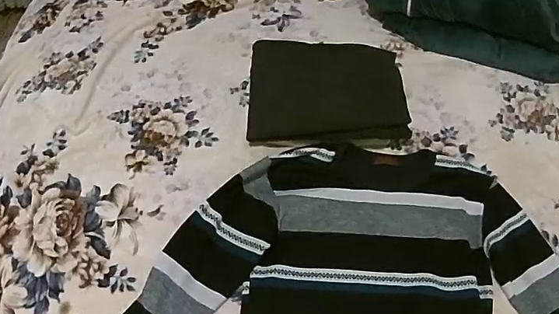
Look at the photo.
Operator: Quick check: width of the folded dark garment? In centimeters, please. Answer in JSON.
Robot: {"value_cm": 30.9}
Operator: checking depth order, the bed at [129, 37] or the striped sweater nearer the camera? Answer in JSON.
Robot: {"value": "striped sweater"}
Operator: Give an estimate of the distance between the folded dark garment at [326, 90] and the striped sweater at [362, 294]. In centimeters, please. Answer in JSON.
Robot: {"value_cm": 40.5}
